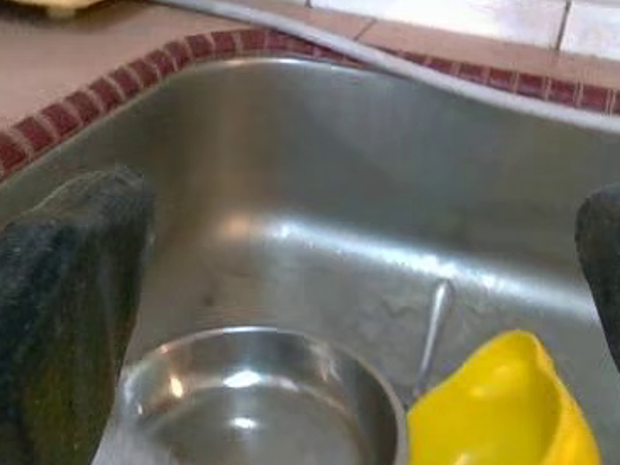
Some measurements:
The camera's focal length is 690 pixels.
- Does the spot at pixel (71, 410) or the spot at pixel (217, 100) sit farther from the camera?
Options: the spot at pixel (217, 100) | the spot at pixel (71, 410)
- the spot at pixel (217, 100)
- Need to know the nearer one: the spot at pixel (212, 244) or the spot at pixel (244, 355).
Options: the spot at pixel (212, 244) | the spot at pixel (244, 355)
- the spot at pixel (244, 355)
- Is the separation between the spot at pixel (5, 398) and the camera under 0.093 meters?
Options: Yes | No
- Yes
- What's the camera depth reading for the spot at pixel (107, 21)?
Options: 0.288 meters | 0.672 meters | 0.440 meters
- 0.440 meters
